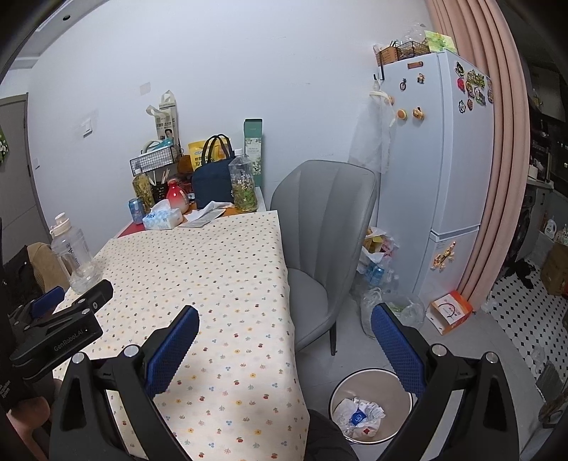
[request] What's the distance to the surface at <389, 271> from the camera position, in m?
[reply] Roughly 1.147 m
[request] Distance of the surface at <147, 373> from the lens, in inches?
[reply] Roughly 2.3 in
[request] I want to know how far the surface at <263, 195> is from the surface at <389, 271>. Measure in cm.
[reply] Roughly 83.9 cm
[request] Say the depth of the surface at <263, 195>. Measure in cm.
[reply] Roughly 118.9 cm
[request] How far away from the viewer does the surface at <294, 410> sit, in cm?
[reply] Roughly 22.0 cm
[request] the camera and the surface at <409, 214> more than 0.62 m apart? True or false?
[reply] True
